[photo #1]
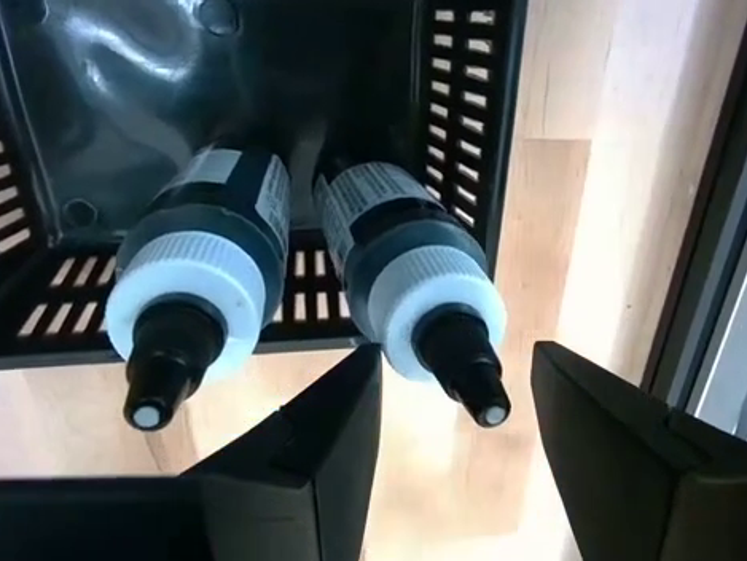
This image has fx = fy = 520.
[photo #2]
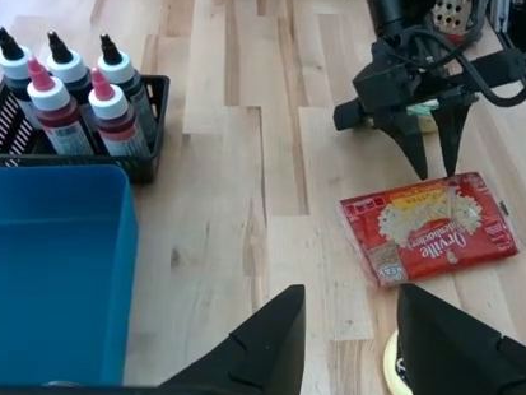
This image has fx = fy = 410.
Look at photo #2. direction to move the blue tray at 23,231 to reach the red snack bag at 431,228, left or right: right
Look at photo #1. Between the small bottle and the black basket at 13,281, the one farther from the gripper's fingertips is the black basket.
